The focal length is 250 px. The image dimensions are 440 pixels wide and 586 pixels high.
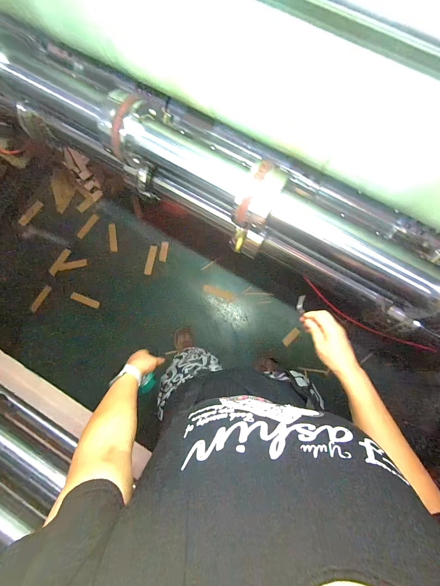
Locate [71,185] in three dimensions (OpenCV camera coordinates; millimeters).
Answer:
(-871, -631, 1462)

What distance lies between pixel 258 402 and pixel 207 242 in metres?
1.25

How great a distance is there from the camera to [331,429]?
10.60 inches

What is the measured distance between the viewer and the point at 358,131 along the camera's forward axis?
1.760ft

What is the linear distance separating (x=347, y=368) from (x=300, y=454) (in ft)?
0.80

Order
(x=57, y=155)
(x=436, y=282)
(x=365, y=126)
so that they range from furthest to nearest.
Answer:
(x=57, y=155)
(x=365, y=126)
(x=436, y=282)

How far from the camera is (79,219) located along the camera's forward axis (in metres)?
1.52

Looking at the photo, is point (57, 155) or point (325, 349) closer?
point (325, 349)

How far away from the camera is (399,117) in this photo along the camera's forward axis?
18.67 inches

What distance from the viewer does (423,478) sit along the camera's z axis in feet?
1.19

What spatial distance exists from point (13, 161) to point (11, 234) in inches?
15.21

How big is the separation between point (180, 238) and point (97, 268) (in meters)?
0.53

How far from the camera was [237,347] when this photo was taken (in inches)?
53.63

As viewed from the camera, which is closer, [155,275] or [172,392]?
[172,392]

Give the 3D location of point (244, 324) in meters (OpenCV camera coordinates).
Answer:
(0.139, 0.179, 1.393)

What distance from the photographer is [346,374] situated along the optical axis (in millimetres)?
427

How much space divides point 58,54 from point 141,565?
3.568 ft

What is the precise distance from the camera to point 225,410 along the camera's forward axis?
27.1 cm

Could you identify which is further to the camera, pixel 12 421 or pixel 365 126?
pixel 12 421

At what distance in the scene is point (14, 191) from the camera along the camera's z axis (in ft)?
4.52

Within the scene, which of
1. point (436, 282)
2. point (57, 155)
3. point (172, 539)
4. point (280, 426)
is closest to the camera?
point (172, 539)

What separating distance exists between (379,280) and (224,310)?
3.113 feet

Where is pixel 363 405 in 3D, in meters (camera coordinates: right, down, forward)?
(0.235, 0.184, 0.408)
